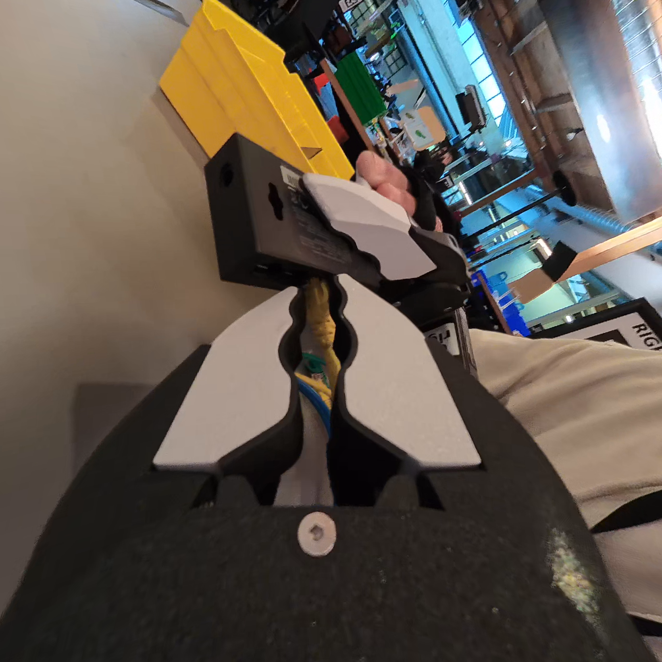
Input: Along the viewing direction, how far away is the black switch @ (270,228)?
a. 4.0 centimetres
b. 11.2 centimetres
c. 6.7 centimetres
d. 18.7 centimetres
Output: b
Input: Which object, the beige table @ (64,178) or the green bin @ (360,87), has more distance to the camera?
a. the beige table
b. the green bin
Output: b
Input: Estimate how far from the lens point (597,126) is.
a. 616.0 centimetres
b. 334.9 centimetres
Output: b
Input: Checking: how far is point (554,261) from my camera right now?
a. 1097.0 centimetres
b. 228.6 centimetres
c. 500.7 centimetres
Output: b
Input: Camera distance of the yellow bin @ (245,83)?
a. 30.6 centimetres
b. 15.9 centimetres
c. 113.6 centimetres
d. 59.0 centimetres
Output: a
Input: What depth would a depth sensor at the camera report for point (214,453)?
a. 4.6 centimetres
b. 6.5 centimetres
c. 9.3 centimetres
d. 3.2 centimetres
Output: b
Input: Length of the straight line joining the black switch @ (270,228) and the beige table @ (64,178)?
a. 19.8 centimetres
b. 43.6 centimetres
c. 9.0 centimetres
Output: a
